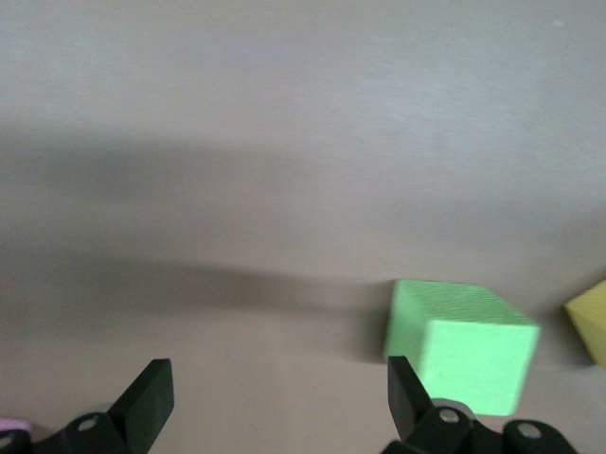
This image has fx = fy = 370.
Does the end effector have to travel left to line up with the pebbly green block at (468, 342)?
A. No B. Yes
A

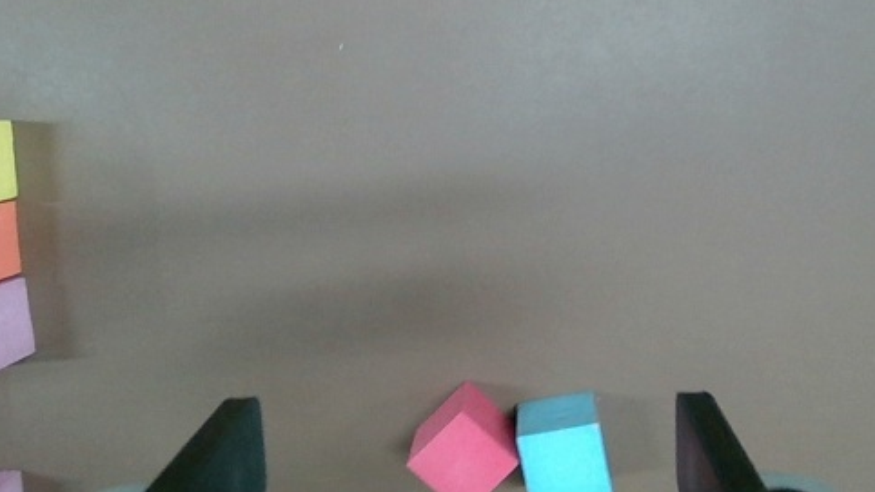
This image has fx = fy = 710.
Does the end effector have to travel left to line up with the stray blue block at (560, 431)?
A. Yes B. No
B

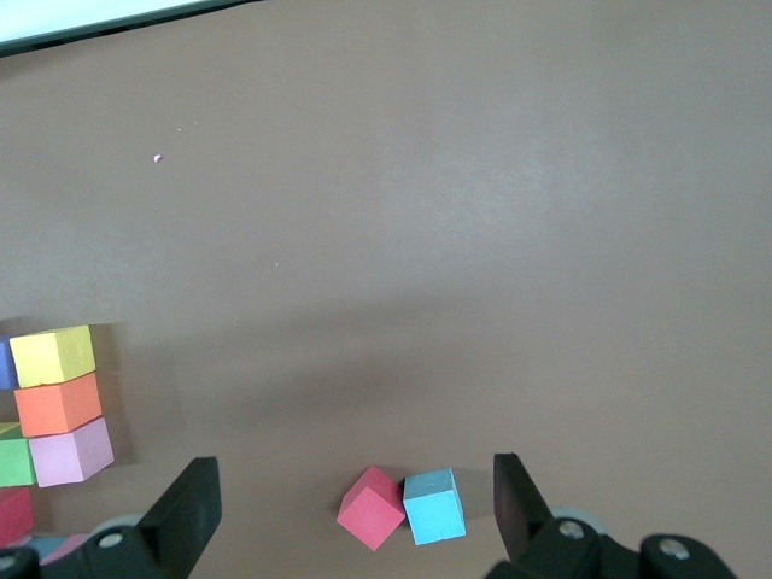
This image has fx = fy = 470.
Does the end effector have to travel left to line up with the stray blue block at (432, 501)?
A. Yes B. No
B

